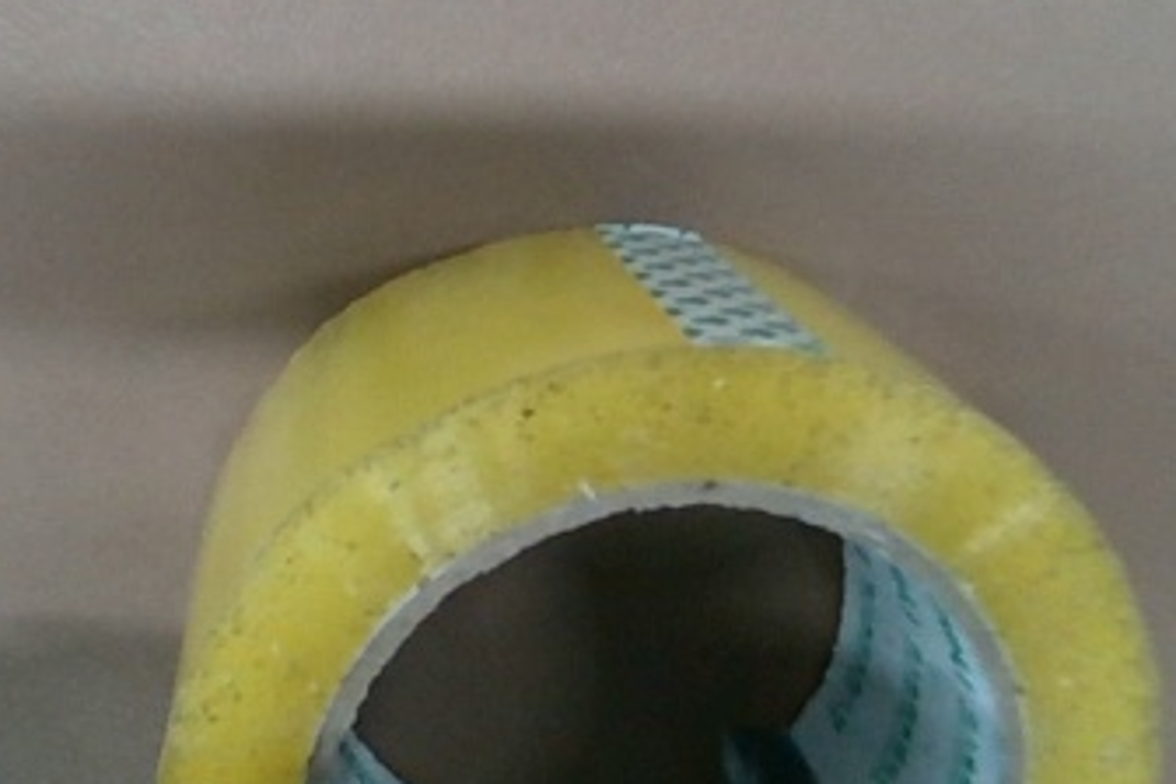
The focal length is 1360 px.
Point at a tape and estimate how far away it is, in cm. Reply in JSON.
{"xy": [621, 432], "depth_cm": 12.8}
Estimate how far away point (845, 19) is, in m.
0.174
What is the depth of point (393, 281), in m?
0.175
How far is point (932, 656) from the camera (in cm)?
15.9
